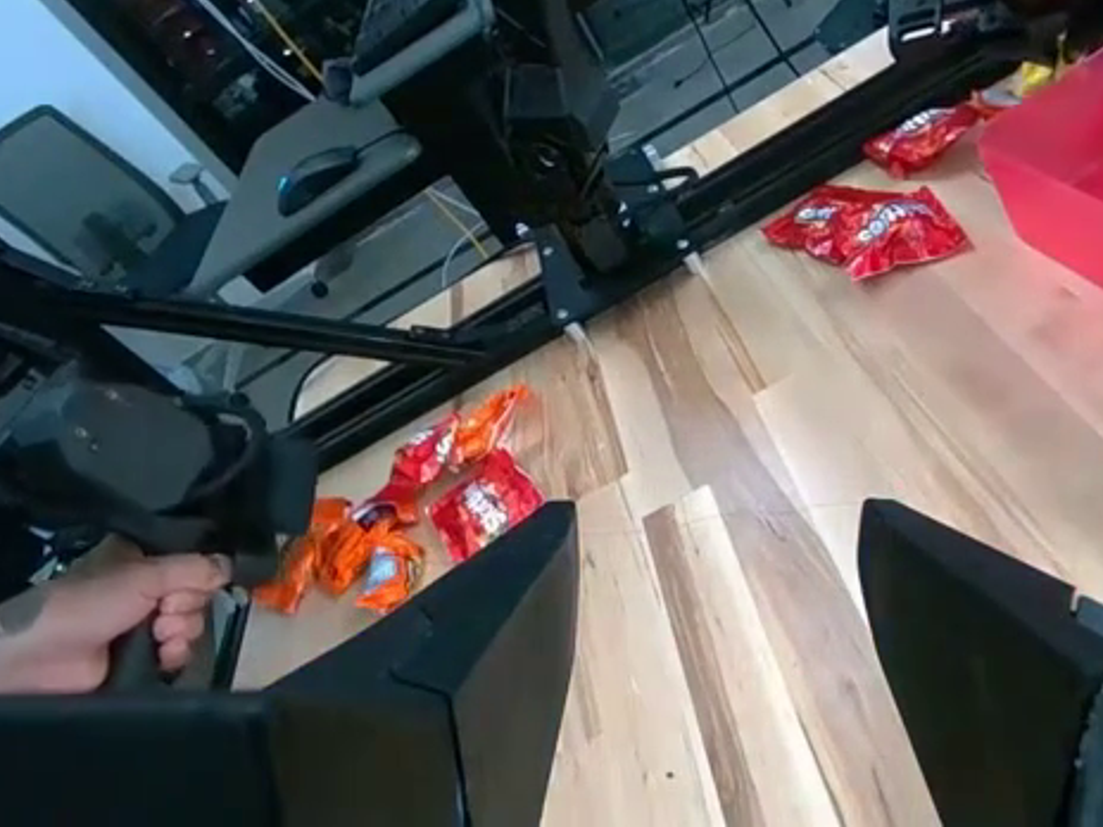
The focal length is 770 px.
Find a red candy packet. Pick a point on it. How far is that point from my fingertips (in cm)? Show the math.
Where the fingertips would meet: at (731, 529), depth ≈ 10.9 cm
Red candy packet: at (490, 502), depth ≈ 50.6 cm
Forward = object depth - fingertip depth = 50.6 - 10.9 = 39.7 cm
Right of the fingertips ≈ -12.0 cm
Down from the fingertips ≈ 5.0 cm
Distance = √(forward² + right² + down²) = √(39.7² + (-12.0)² + 5.0²) = 41.8 cm
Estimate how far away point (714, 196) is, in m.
0.628
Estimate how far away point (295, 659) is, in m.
0.506
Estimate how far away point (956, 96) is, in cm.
57.6
